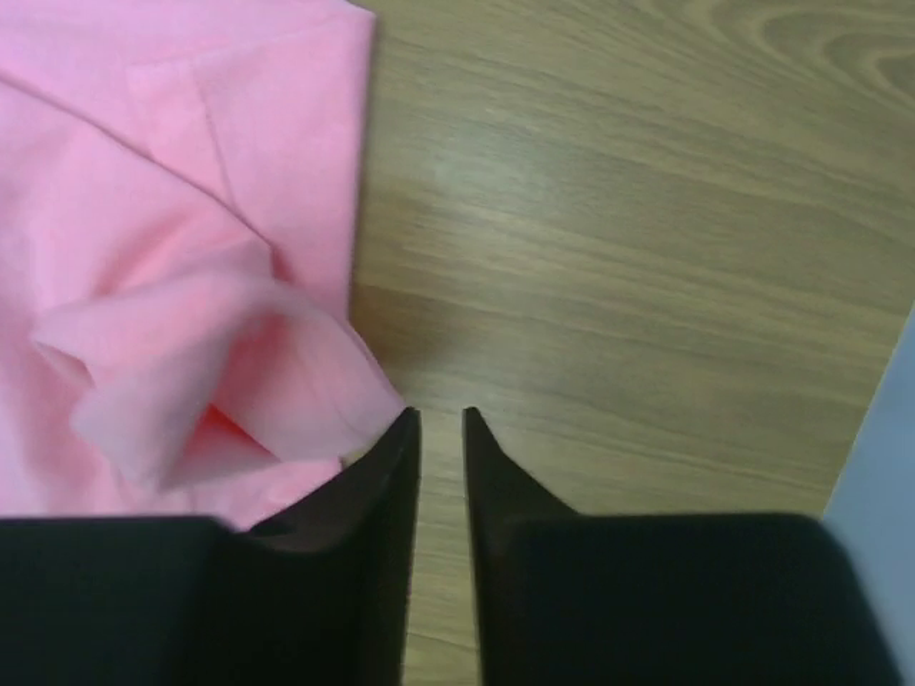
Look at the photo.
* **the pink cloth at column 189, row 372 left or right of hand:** left
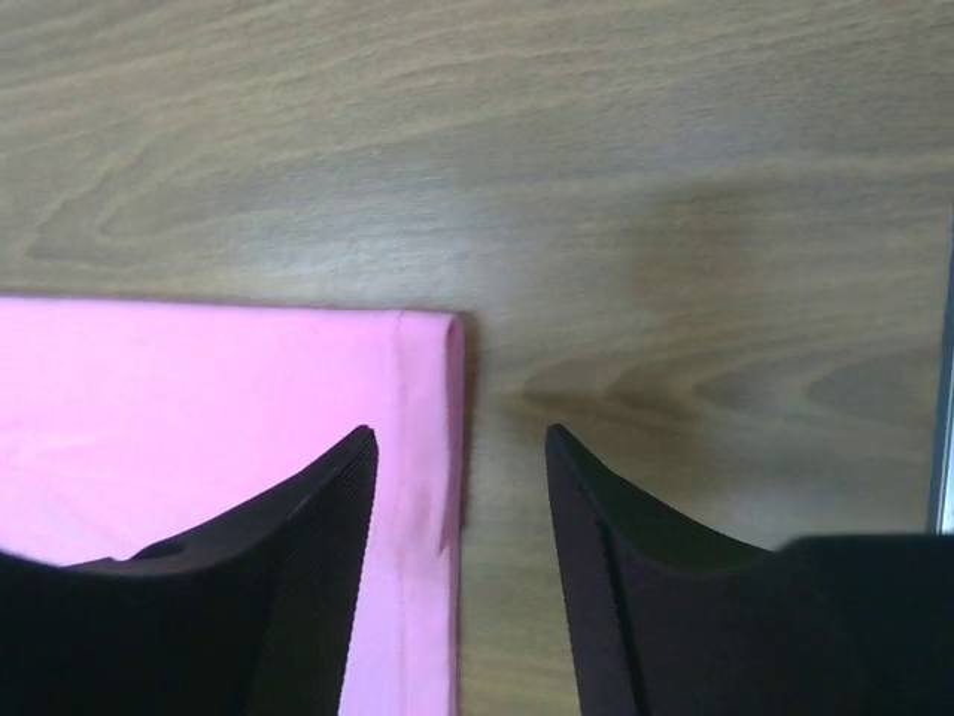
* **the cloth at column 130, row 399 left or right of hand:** left
